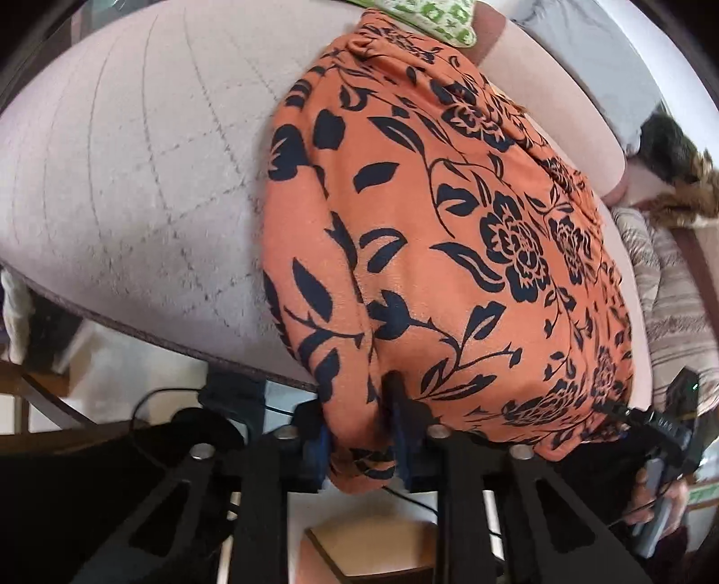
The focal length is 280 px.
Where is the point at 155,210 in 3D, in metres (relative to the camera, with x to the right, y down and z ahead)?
(-0.080, -0.039, 0.082)

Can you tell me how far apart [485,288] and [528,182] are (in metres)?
0.131

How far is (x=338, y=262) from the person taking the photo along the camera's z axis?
0.085 m

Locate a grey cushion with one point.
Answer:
(584,54)

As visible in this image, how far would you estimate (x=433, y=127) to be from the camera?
0.142 m

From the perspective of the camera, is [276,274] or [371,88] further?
[371,88]

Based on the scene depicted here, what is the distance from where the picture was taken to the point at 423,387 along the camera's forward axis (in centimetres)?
12.7

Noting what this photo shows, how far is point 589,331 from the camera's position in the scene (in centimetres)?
18.8

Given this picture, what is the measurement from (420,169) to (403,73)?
0.114 metres

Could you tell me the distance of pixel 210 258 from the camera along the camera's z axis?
9.0 cm

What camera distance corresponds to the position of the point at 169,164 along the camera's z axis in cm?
8.5

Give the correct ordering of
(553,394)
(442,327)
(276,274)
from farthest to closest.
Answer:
(553,394) → (442,327) → (276,274)

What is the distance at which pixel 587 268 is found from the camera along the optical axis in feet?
0.706

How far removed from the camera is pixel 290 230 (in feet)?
0.272

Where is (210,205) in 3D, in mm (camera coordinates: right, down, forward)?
(-58, -40, 92)

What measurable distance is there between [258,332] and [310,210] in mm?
51

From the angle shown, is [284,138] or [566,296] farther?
[566,296]

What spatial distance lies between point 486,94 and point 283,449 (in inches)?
14.60
